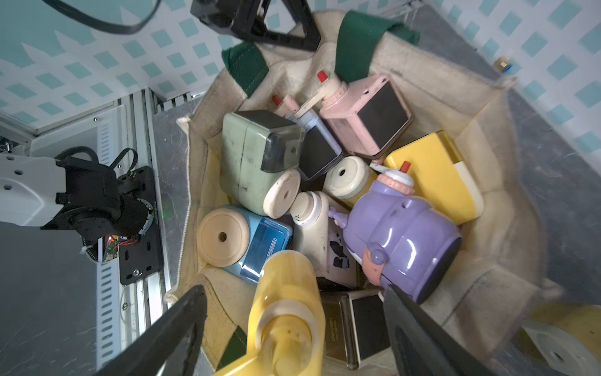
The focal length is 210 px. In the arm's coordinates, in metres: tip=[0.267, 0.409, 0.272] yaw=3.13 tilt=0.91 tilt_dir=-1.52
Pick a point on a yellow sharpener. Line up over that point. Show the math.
Yellow sharpener: at (283, 319)
Where the gripper would land: (300, 299)
Error right in the image ≈ -0.008 m
Error up in the image ≈ -0.009 m
Image right, in the arm's axes = (cos(yaw), sin(yaw)) = (cos(3.13), sin(3.13)) = (-1.000, 0.012)
Image up, in the arm's axes = (-sin(yaw), cos(yaw)) = (-0.012, -1.000)
Move = error right · image right + error up · image up = -0.008 · (-1.000, 0.012) + (-0.009) · (-0.012, -1.000) = (0.008, 0.009) m
New position = tip + move = (0.267, 0.409) + (0.008, 0.009) = (0.275, 0.418) m
Length of the move = √(0.008² + 0.009²) = 0.012 m
Lined up before moving (within 0.02 m)? 0.012 < 0.02, so yes
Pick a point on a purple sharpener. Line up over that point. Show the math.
Purple sharpener: at (400, 234)
Where the gripper would land: (300, 299)
Error right in the image ≈ 0.071 m
Error up in the image ≈ 0.039 m
Image right, in the arm's axes = (cos(yaw), sin(yaw)) = (cos(3.13), sin(3.13)) = (-1.000, 0.012)
Image up, in the arm's axes = (-sin(yaw), cos(yaw)) = (-0.012, -1.000)
Move = error right · image right + error up · image up = 0.071 · (-1.000, 0.012) + 0.039 · (-0.012, -1.000) = (-0.071, -0.038) m
New position = tip + move = (0.267, 0.409) + (-0.071, -0.038) = (0.196, 0.371) m
Length of the move = √((-0.071)² + (-0.038)²) = 0.081 m
Lined up before moving (within 0.02 m)? 0.081 ≥ 0.02, so no
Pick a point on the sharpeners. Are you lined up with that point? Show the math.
Sharpeners: at (250, 162)
Where the gripper would land: (300, 299)
Error right in the image ≈ -0.043 m
Error up in the image ≈ 0.094 m
Image right, in the arm's axes = (cos(yaw), sin(yaw)) = (cos(3.13), sin(3.13)) = (-1.000, 0.012)
Image up, in the arm's axes = (-sin(yaw), cos(yaw)) = (-0.012, -1.000)
Move = error right · image right + error up · image up = -0.043 · (-1.000, 0.012) + 0.094 · (-0.012, -1.000) = (0.042, -0.095) m
New position = tip + move = (0.267, 0.409) + (0.042, -0.095) = (0.309, 0.314) m
Length of the move = √(0.042² + (-0.095)²) = 0.104 m
Lined up (within 0.02 m)? 0.104 ≥ 0.02, so no
